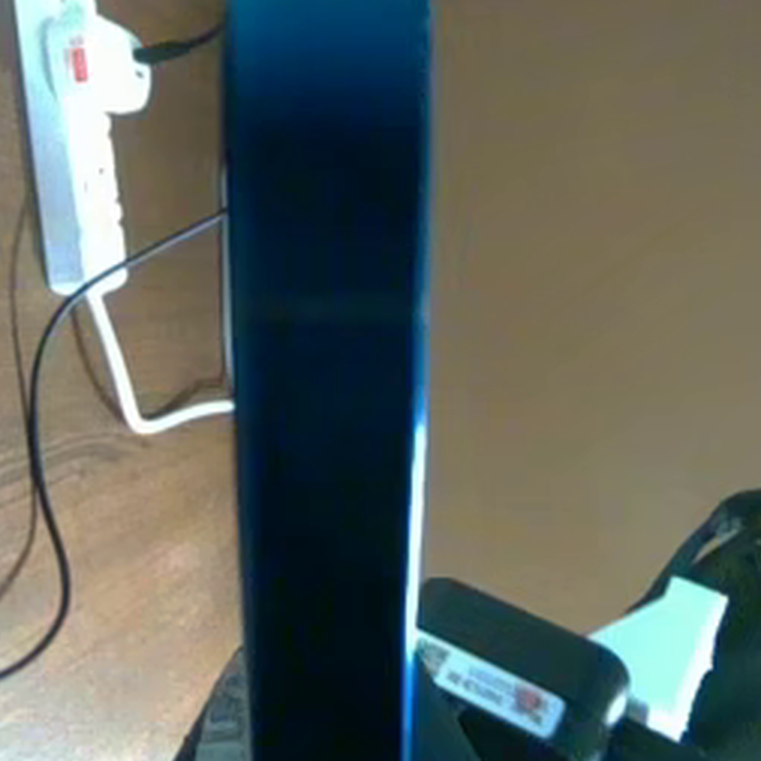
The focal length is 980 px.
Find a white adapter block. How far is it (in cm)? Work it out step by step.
Position in the image: (70, 127)
Endpoints: (24, 114), (108, 105)
Size in pixels = sqrt((108 - 24)**2 + (114 - 105)**2) = 84 px
True size ~ 4.7 cm
Distance from the camera = focal length * true size / size in pixels = 980 * 4.7 / 84 = 54.8 cm
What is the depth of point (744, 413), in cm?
90.5
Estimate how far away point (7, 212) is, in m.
0.52
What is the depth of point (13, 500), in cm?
50.3
